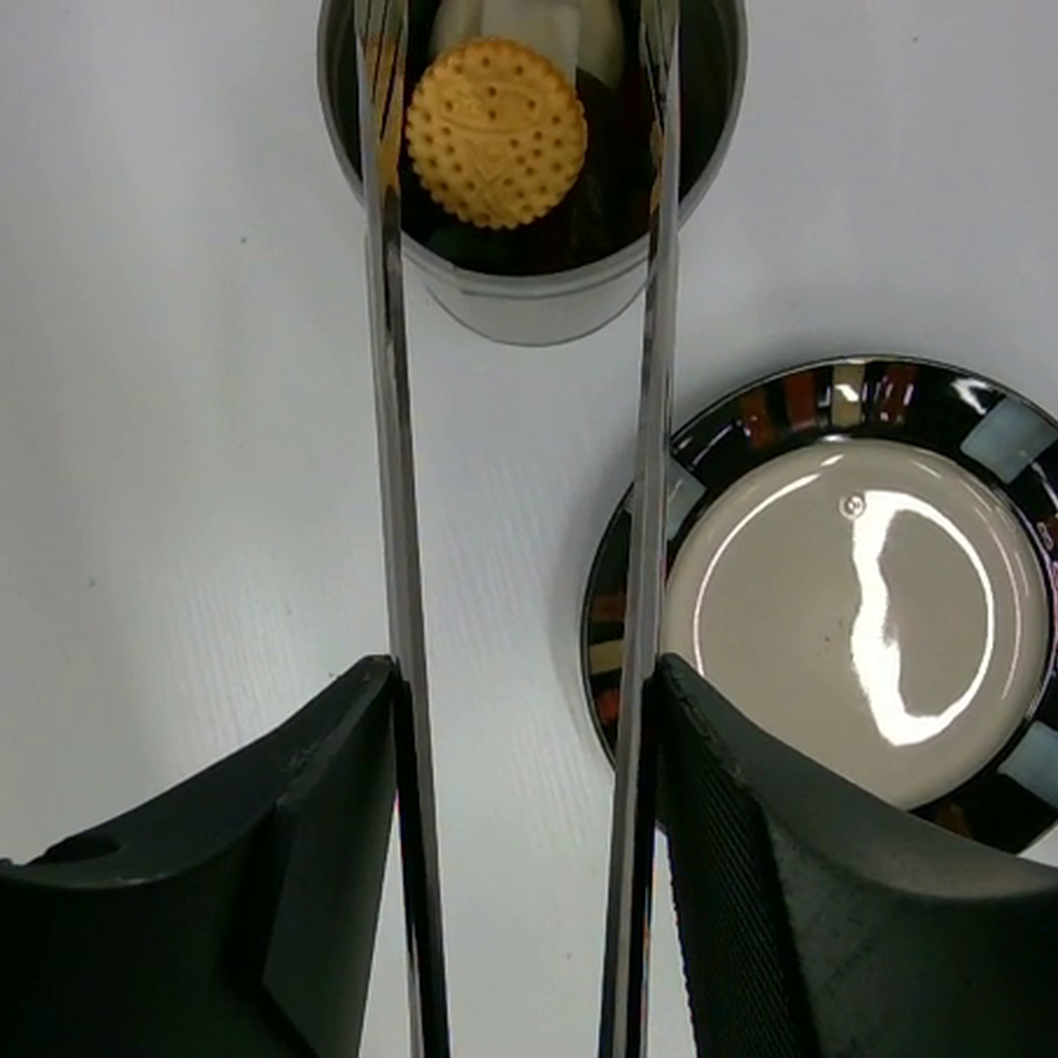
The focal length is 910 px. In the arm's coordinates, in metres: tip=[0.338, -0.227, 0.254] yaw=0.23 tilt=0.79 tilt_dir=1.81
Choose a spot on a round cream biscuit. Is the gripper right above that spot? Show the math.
Round cream biscuit: at (497, 131)
Where the gripper would land: (533, 558)
Error right in the image ≈ -0.009 m
Error up in the image ≈ 0.125 m
Image right, in the arm's axes = (cos(yaw), sin(yaw)) = (cos(0.23), sin(0.23)) = (0.974, 0.228)
Image up, in the arm's axes = (-sin(yaw), cos(yaw)) = (-0.228, 0.974)
Move = error right × image right + error up × image up = -0.009 × (0.974, 0.228) + 0.125 × (-0.228, 0.974) = (-0.037, 0.120) m
Goal = tip + move = (0.338, -0.227) + (-0.037, 0.120) = (0.301, -0.107) m
Distance to move = √((-0.037)² + 0.120²) = 0.126 m
Lined up (within 0.02 m)? 0.126 ≥ 0.02, so no
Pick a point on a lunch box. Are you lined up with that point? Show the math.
Lunch box: at (527, 290)
Where the gripper would land: (533, 558)
Error right in the image ≈ 0.000 m
Error up in the image ≈ 0.080 m
Image right, in the arm's axes = (cos(yaw), sin(yaw)) = (cos(0.23), sin(0.23)) = (0.974, 0.228)
Image up, in the arm's axes = (-sin(yaw), cos(yaw)) = (-0.228, 0.974)
Move = error right × image right + error up × image up = 0.000 × (0.974, 0.228) + 0.080 × (-0.228, 0.974) = (-0.018, 0.078) m
Goal = tip + move = (0.338, -0.227) + (-0.018, 0.078) = (0.320, -0.149) m
Distance to move = √((-0.018)² + 0.078²) = 0.080 m
Lined up (within 0.02 m)? 0.080 ≥ 0.02, so no
